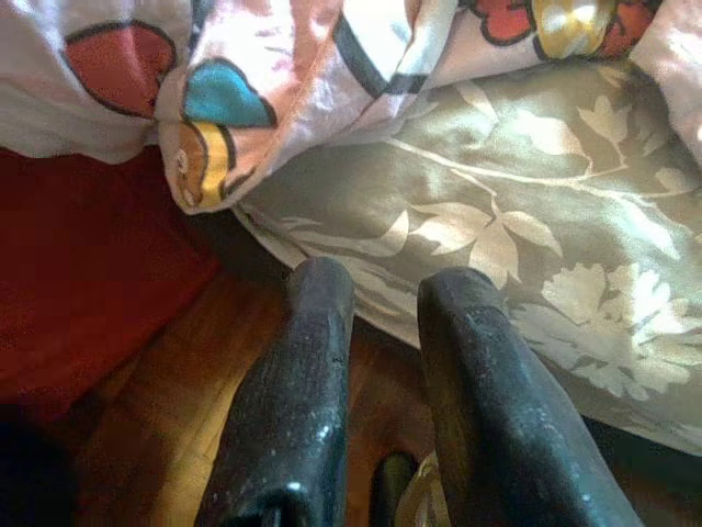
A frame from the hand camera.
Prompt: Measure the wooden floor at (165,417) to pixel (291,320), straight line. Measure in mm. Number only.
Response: 623

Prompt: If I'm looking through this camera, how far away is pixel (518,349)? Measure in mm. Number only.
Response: 65

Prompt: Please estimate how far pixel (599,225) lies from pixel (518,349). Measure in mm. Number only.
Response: 212

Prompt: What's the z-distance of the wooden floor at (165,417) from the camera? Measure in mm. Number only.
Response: 609

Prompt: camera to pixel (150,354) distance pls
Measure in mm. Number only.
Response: 623

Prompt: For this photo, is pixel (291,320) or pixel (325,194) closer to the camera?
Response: pixel (291,320)

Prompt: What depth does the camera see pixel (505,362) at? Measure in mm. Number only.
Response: 62

